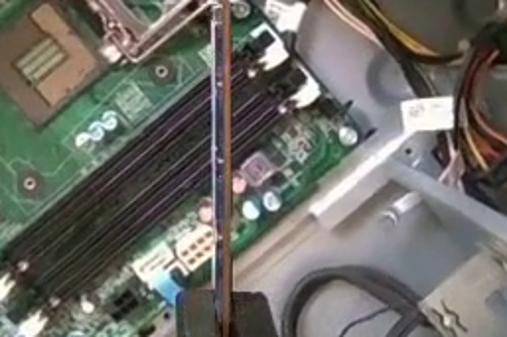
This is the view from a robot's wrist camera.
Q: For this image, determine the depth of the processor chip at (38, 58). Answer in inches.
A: Depth: 13.3 inches.
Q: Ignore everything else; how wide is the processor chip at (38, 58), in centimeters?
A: I'd say 4.0 centimeters.
